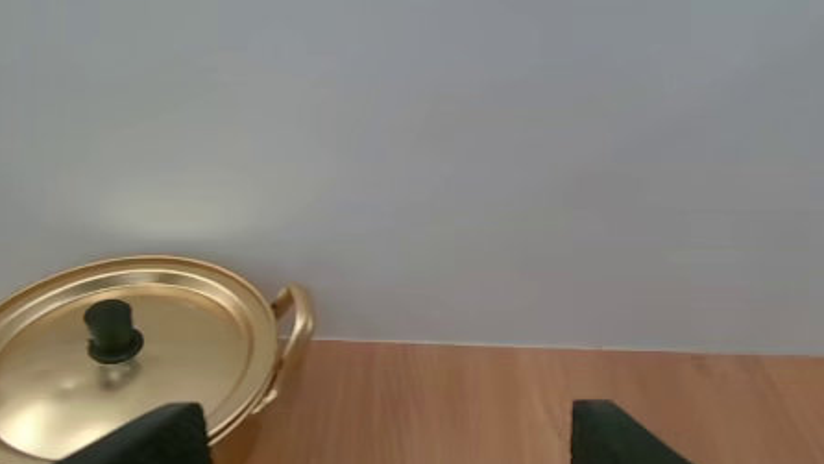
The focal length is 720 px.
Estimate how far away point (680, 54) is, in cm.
39.7
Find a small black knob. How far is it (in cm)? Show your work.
Location: (115, 342)
Endpoints: (108, 299), (118, 362)
Span in pixels = √((118 − 108)² + (362 − 299)²) = 64 px
Actual span ≈ 3.4 cm
Distance from the camera = focal length × actual span / span in pixels = 720 × 3.4 / 64 = 38.2 cm
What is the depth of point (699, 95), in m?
0.410
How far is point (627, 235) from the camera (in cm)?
46.8
